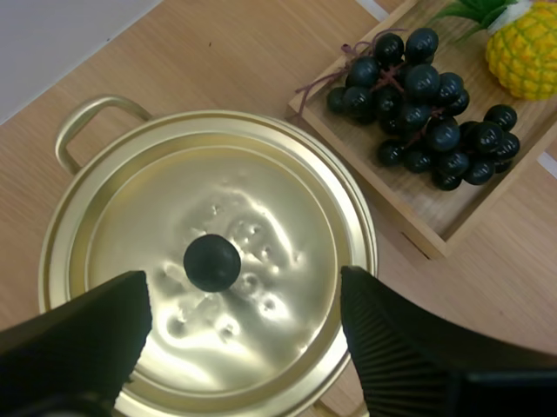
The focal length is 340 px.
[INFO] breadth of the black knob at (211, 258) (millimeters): 26
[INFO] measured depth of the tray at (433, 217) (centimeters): 25.7
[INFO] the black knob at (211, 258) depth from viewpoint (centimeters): 15.1
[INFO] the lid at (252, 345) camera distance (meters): 0.170
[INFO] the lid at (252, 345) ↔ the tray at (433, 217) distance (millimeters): 168
